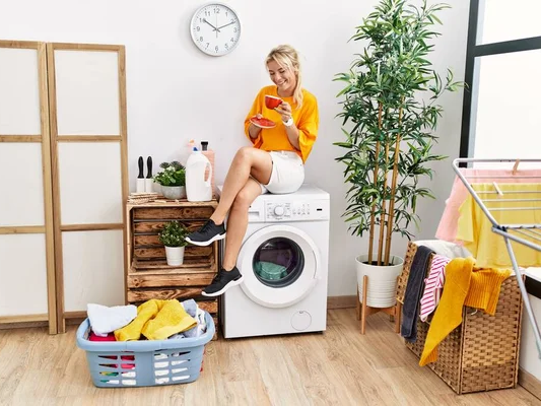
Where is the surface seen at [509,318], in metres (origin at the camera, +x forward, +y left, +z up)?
(2.76, -1.10, -0.53)

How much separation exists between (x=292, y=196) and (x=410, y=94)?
853 mm

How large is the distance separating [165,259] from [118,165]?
0.59 meters

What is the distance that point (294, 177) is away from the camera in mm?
3311

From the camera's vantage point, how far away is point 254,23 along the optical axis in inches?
140

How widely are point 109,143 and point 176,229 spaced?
0.61 meters

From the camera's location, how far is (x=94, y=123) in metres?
3.34

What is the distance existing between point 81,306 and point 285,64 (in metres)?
1.79

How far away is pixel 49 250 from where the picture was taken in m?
3.37

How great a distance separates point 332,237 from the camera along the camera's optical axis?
3859 millimetres

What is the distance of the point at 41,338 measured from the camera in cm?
338

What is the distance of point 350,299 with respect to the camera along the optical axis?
12.9 feet

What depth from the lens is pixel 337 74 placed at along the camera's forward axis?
3.44m

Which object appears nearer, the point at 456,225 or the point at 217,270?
the point at 456,225

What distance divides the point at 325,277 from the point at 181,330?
94cm

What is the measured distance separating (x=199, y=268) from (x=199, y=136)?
0.80 metres

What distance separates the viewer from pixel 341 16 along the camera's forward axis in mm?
3651

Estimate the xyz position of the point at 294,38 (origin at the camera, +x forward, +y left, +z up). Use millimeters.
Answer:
(3617, -146, 988)

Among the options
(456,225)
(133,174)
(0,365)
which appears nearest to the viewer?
(456,225)

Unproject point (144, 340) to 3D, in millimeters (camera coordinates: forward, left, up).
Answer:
(2790, 579, -632)

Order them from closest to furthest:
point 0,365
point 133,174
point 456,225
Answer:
point 456,225, point 0,365, point 133,174

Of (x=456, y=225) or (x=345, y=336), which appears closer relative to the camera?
(x=456, y=225)
